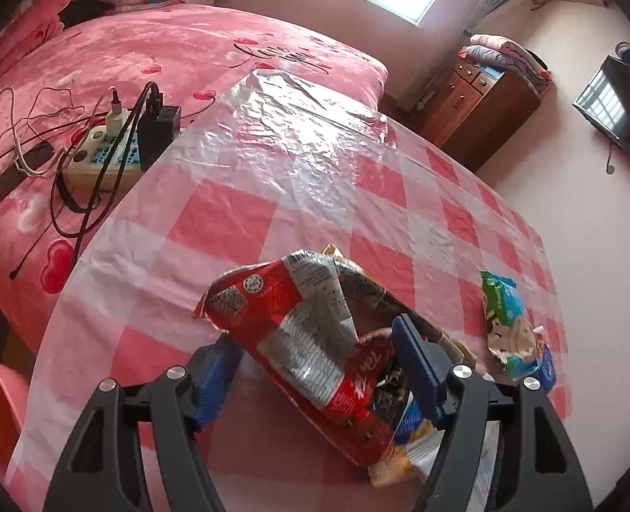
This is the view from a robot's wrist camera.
The spot at 387,125 has a depth from the camera of 319mm.
Depth-wise, of the spot at 200,293 and the spot at 274,350, the nearer is the spot at 274,350.
Checking the spot at 485,117 against the spot at 481,293, the one with less depth is the spot at 481,293.
The depth of the spot at 399,80 is 1914mm.
The real-world distance between the spot at 200,293 and the spot at 399,80 is approximately 2579mm.
The spot at 387,125 and the spot at 274,350 sit about 334mm from each other.
As the crow flies, the spot at 481,293 to the spot at 485,117 is 1438mm.
